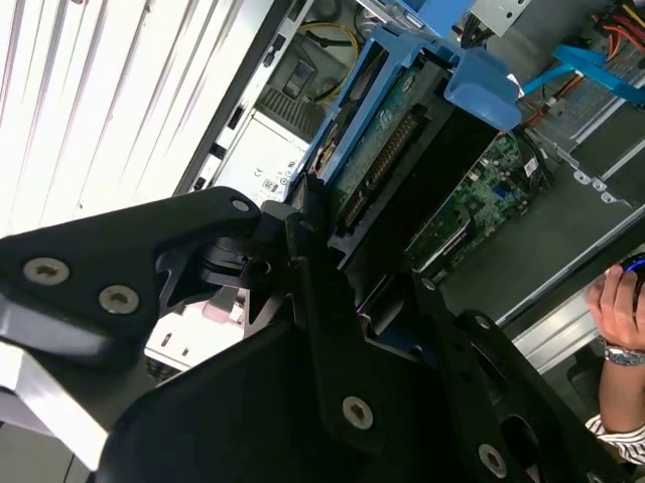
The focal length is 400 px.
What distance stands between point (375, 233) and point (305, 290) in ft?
0.15

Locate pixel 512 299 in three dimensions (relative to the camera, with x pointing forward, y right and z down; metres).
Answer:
(0.409, 0.198, 0.062)

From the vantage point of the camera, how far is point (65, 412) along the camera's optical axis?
2.41 inches

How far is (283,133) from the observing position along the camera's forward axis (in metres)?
0.33

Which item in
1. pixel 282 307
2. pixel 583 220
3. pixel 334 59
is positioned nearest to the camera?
pixel 282 307

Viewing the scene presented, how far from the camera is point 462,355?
9.0 cm

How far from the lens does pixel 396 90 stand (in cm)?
12.7

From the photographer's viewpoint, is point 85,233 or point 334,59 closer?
point 85,233

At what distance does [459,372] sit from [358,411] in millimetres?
30

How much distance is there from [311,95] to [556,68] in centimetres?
24.2

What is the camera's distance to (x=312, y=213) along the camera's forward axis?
131 mm

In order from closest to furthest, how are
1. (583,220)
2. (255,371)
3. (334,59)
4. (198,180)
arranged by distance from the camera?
(255,371), (198,180), (583,220), (334,59)

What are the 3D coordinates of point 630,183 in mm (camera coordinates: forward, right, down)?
(350, 274, -50)

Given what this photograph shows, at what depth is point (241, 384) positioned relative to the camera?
0.07 m

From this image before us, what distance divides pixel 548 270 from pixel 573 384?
0.54 m

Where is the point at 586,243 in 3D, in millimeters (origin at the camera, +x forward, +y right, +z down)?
(365, 245, 3)

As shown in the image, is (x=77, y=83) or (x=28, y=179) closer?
(x=77, y=83)

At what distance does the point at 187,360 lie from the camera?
0.72 meters

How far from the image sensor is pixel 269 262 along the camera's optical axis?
112 mm

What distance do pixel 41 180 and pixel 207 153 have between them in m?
0.36

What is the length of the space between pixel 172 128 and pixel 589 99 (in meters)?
0.44

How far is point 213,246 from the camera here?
0.10 m

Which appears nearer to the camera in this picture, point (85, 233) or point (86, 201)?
point (85, 233)
